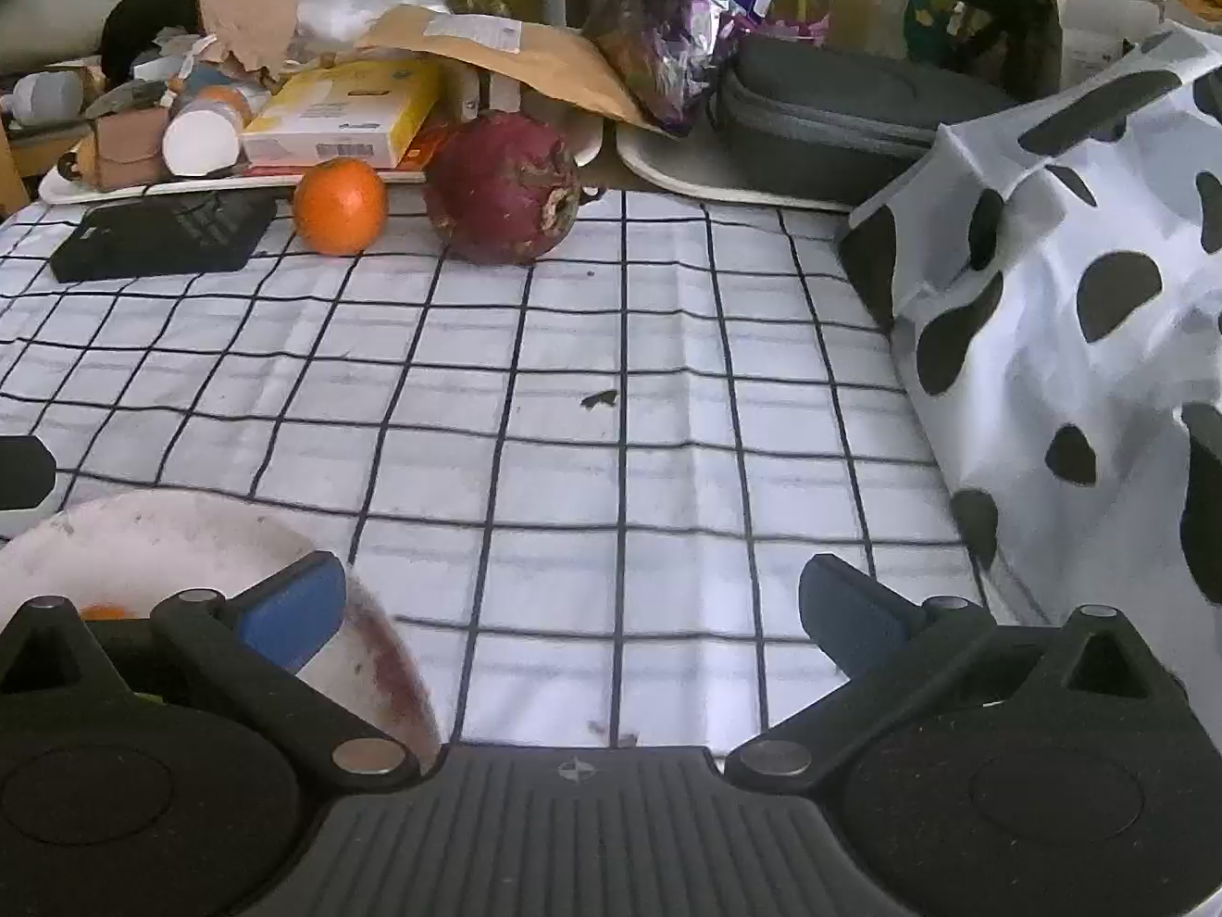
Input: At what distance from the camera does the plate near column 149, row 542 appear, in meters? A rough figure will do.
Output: 0.20 m, roughly.
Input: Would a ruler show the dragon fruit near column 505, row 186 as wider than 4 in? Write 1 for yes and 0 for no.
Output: 0
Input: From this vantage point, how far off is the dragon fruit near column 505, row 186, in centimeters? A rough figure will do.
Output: Around 30 cm.
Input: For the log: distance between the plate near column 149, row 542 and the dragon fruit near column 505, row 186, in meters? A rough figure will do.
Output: I'd say 0.21 m.
